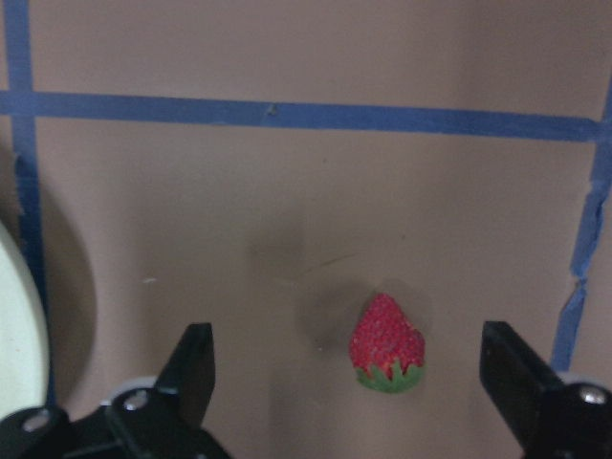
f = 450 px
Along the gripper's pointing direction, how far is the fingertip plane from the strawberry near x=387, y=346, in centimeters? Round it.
2
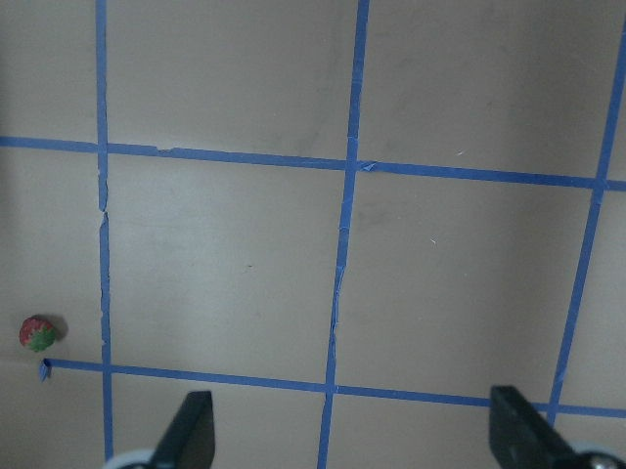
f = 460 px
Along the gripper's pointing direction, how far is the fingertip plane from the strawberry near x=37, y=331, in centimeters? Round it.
30
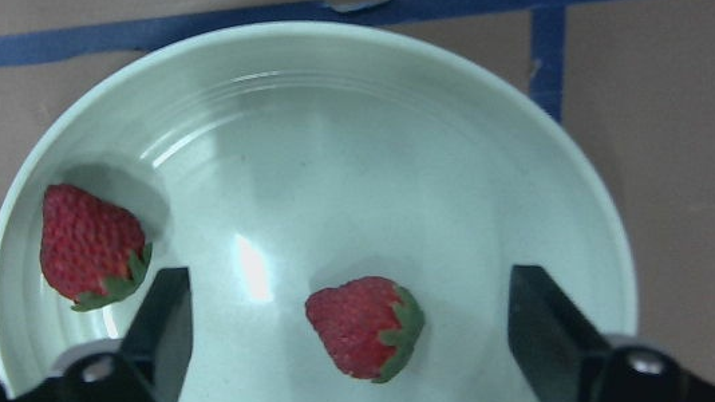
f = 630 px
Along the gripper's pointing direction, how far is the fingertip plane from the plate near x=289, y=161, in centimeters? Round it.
4
